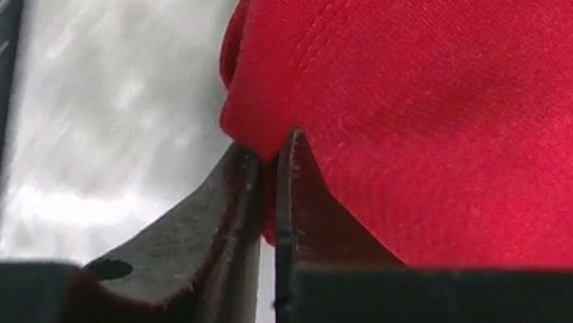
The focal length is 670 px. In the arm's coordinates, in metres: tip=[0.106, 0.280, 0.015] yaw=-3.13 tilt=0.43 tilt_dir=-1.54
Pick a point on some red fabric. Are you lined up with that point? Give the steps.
Red fabric: pixel (531, 9)
Where the gripper would land: (272, 139)
Offset right in the picture: about 0.053 m
Offset up in the picture: about 0.032 m
Picture right, in the arm's axes = (cos(yaw), sin(yaw)) = (cos(-3.13), sin(-3.13)) = (-1.000, -0.012)
Picture up, in the arm's axes = (-sin(yaw), cos(yaw)) = (0.012, -1.000)
Move = offset right * picture right + offset up * picture up = 0.053 * (-1.000, -0.012) + 0.032 * (0.012, -1.000) = (-0.053, -0.033) m
Goal = tip + move = (0.106, 0.280) + (-0.053, -0.033) = (0.053, 0.247) m
Distance to move = sqrt((-0.053)^2 + (-0.033)^2) = 0.062 m
Lined up (within 0.02 m)? 0.062 >= 0.02, so no
